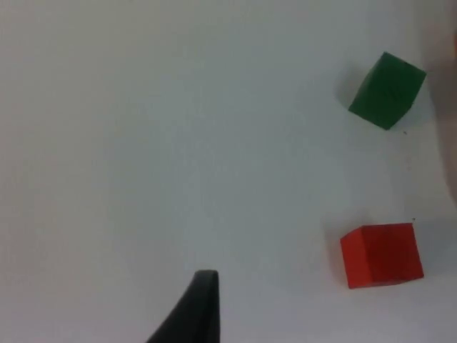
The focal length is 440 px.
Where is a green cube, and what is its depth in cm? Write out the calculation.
Location: (387, 88)
Edges: (364, 79), (412, 104)
Size in pixels = sqrt((412 - 364)^2 + (104 - 79)^2) = 54 px
Real size: about 5.5 cm
Depth = focal length * real size / size in pixels = 440 * 5.5 / 54 = 44.8 cm
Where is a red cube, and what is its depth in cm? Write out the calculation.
Location: (380, 254)
Edges: (344, 262), (417, 248)
Size in pixels = sqrt((417 - 344)^2 + (262 - 248)^2) = 74 px
Real size: about 6.8 cm
Depth = focal length * real size / size in pixels = 440 * 6.8 / 74 = 40.4 cm
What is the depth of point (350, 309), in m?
0.412
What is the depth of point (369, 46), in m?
0.522
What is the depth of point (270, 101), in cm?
48.2
